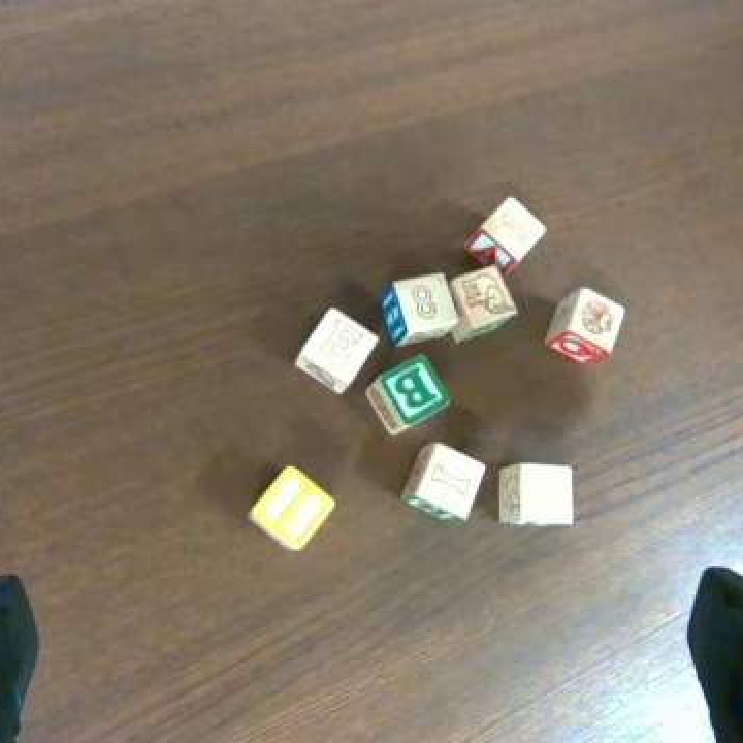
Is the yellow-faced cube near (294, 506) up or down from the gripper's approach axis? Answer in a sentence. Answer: You'd move down.
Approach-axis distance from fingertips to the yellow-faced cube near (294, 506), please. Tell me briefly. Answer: Close to 7.5 inches.
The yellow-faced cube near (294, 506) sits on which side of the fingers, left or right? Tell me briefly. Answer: Left for the yellow-faced cube near (294, 506).
